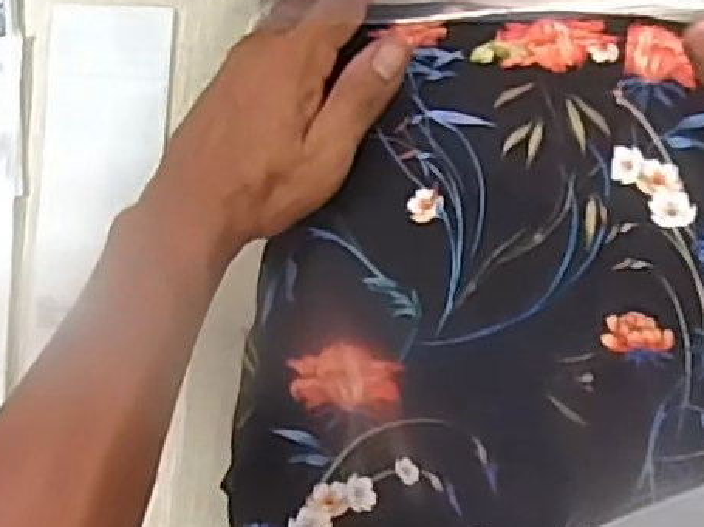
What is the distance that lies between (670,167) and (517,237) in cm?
7.0

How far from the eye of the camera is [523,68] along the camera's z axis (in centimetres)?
40.2

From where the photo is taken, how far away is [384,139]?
1.316ft

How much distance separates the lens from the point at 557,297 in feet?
1.288

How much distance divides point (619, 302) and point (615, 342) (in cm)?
1.7

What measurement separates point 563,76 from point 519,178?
50 mm

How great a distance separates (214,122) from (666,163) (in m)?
0.191

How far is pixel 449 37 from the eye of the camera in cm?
41.4

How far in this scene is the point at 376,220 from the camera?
0.402 metres

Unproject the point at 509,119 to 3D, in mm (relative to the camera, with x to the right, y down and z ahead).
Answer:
(69, -62, 396)

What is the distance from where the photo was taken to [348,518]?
42.0cm

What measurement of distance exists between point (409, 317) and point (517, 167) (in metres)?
0.079

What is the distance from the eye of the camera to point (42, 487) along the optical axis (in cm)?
31.8

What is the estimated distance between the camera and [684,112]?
387mm

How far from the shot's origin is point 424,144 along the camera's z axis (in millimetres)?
398

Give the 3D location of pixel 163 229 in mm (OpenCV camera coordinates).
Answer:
(-77, -14, 380)

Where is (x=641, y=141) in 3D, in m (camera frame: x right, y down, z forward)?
(0.123, -0.052, 0.388)

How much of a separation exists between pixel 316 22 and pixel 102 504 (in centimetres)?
21.2
